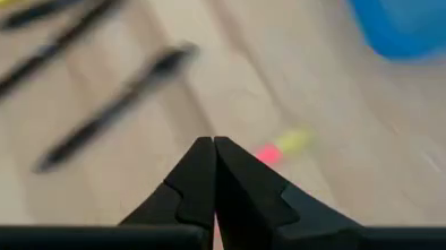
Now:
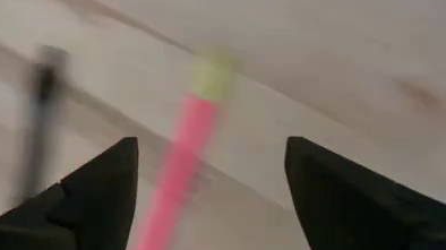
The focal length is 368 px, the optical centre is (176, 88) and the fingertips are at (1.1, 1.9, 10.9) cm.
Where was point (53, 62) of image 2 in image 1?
[183, 53]
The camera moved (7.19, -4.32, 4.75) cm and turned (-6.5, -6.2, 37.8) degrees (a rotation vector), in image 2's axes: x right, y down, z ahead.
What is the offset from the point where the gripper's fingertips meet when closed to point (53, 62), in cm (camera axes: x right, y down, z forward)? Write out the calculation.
In image 1: (183, 53)
Lens distortion: small
Corrected for the turn = (183, 53) rotated by (6.5, 6.2, -37.8) degrees = (184, 3)
Disparity in x = 184 - 53 = 131 px
Pixels from centre = 184 - 176 = 8 px
Depth = (focal length * move right - pixels from centre * move ahead) / disparity = (368 * 7.19 - 8 * 4.75) / 131 = (2645.92 - 38) / 131 = 2607.92 / 131 = 19.9 cm
Right of the camera = (x - centre x) * depth / focal length = (53 - 176) * 19.9 / 368 = -6.7 cm
Down from the camera = (y - centre y) * depth / focal length = (62 - 88) * 19.9 / 368 = -1.4 cm
Offset = (right, down, depth) - fingertips = (-6.7, -1.4, 19.9) - (1.1, 1.9, 10.9) = (-7.8, -3.3, 9.0) cm
Between the fingers? no
